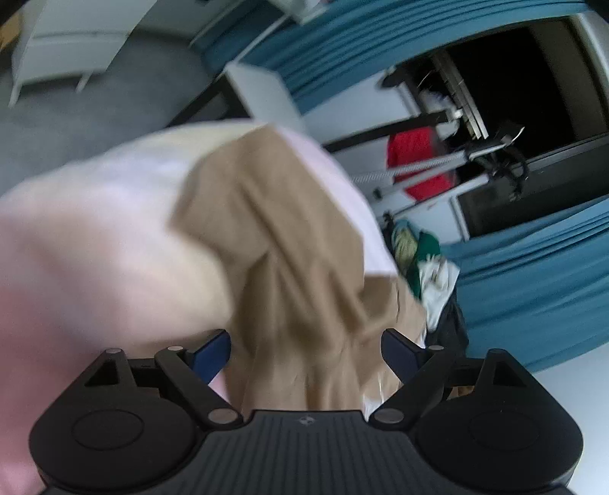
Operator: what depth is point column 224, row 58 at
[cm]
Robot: about 132.7 cm
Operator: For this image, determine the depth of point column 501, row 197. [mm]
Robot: about 1505 mm
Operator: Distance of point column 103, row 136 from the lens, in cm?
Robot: about 73.1 cm
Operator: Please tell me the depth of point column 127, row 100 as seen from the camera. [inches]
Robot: about 33.1 in
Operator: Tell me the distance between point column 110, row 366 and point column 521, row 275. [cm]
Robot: about 199.8 cm
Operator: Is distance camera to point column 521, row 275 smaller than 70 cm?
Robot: no
